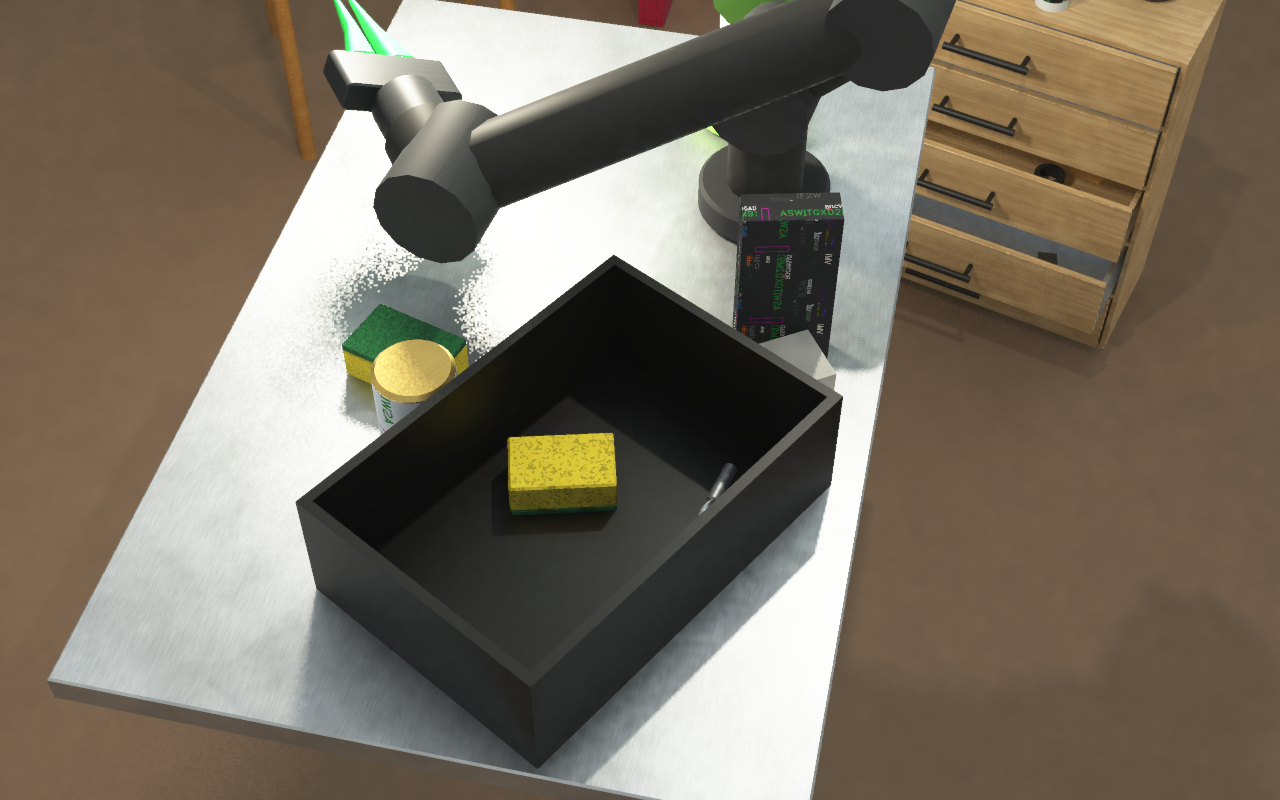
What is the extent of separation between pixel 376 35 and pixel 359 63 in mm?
85

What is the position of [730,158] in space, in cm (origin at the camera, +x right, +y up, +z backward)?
(9.1, 24.2, -171.6)

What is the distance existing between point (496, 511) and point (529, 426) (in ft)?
0.33

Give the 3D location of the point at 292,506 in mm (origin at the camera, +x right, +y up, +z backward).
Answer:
(-307, -94, -1515)

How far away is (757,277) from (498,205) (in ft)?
0.81

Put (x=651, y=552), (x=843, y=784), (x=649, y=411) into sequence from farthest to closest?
(x=843, y=784)
(x=649, y=411)
(x=651, y=552)

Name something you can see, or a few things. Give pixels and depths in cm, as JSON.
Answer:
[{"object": "box", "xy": [787, 265], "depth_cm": 152.5}]

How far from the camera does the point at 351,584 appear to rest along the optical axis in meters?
1.39

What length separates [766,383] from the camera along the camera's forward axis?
58.73 inches

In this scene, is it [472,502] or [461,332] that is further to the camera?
[461,332]

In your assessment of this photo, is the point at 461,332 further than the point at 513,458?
Yes

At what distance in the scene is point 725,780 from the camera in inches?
52.64

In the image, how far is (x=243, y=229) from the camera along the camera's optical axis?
2948 millimetres

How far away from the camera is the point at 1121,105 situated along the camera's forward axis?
2420 millimetres

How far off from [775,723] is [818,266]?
0.41m

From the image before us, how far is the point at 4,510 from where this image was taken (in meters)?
2.54

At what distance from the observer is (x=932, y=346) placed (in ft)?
9.08

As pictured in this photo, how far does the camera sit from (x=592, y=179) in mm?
1804
